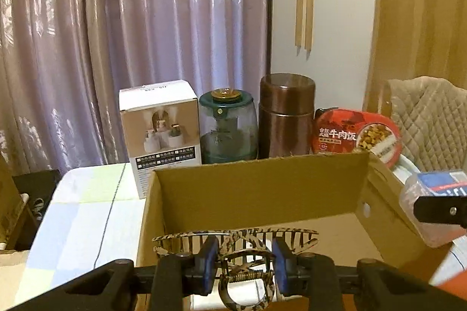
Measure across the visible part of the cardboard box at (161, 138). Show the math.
Physical span ≈ 12.7 cm
Edge pixels: (126, 144), (199, 133)
Apparent span = √((199 - 126)² + (144 - 133)²) = 74 px
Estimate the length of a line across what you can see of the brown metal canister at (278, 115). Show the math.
Physical span ≈ 10.7 cm
Edge pixels: (258, 115), (313, 117)
Apparent span = √((313 - 258)² + (117 - 115)²) = 55 px
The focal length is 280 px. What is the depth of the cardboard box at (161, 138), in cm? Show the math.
Depth = focal length × physical span / apparent span = 280 × 12.7 / 74 = 48.1 cm
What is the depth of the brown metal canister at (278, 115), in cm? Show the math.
Depth = focal length × physical span / apparent span = 280 × 10.7 / 55 = 54.5 cm
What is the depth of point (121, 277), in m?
0.08
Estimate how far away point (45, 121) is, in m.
1.22
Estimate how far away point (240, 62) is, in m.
1.36
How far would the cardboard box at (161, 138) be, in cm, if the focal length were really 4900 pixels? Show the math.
Depth = focal length × physical span / apparent span = 4900 × 12.7 / 74 = 840.9 cm
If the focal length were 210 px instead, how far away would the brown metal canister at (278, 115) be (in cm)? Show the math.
Depth = focal length × physical span / apparent span = 210 × 10.7 / 55 = 40.9 cm
